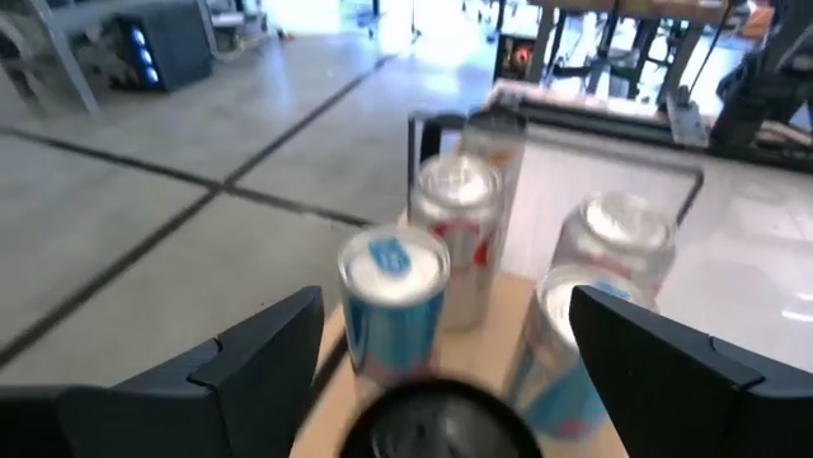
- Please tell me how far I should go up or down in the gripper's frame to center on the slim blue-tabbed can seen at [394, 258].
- Down 0.9 inches
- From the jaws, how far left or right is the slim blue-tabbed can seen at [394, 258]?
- Left 0.7 inches
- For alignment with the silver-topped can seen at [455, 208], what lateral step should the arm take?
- Right 0.6 inches
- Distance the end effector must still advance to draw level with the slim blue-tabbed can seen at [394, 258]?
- 3.2 inches
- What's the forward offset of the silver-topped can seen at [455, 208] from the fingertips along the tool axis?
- 5.7 inches
